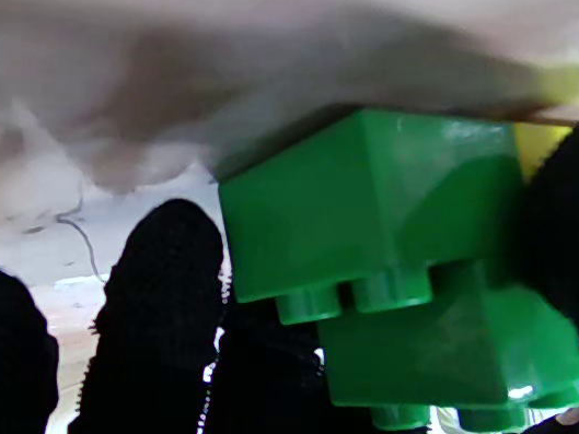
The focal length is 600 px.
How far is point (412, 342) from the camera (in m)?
0.082
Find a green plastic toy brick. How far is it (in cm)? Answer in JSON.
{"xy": [365, 215], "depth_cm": 7.3}
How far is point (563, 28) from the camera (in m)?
0.065
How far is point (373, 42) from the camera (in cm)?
6.0
